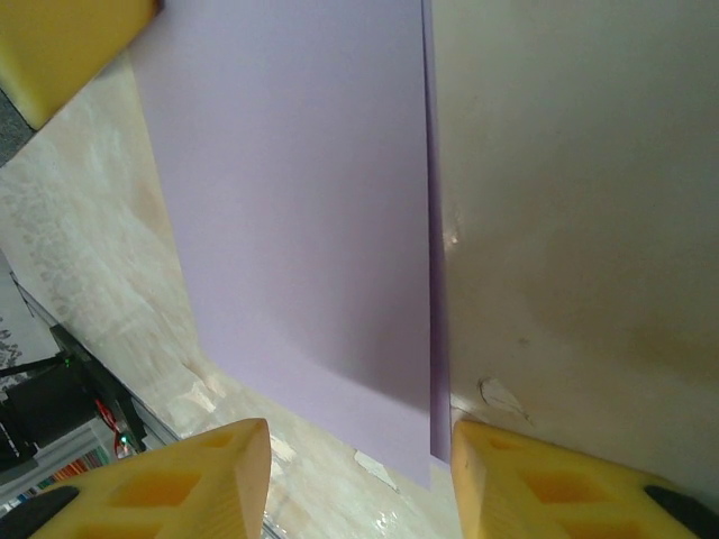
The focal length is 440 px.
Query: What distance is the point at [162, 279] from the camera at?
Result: 0.181 m
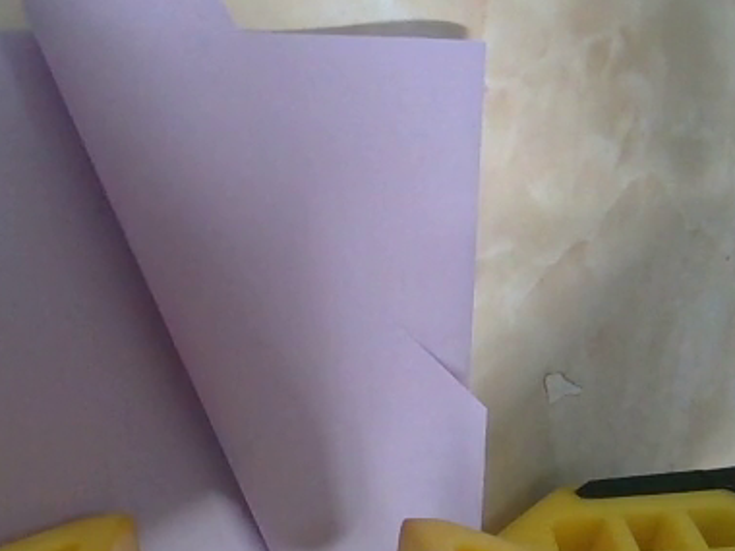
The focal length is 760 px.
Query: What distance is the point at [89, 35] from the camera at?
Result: 0.077 m
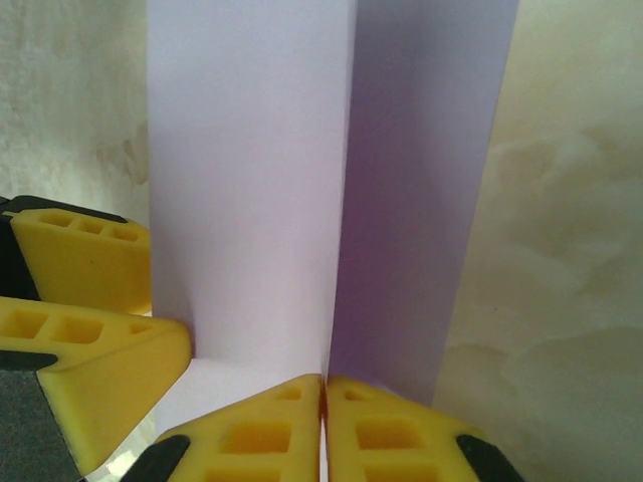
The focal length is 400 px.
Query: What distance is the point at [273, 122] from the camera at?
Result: 0.100 m
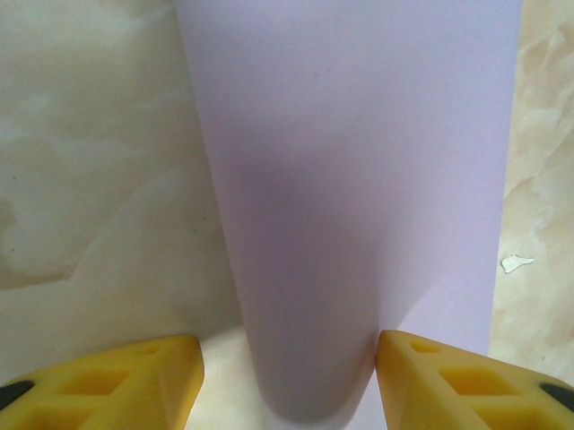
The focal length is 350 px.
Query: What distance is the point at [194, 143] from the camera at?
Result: 0.075 m
